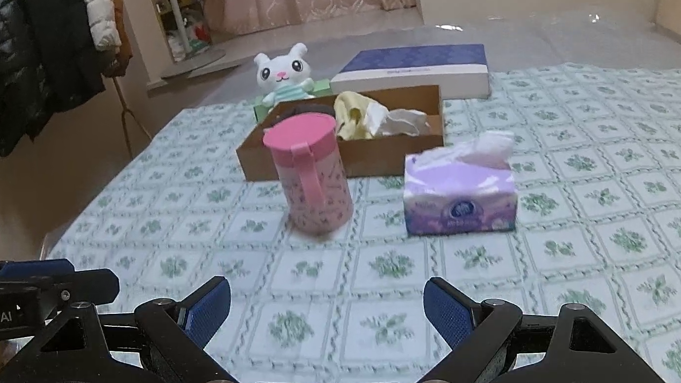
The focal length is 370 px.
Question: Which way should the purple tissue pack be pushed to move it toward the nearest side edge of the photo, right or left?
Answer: right

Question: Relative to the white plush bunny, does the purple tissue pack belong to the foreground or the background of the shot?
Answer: the foreground

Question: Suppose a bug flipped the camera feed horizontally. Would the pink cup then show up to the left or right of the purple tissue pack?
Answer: right

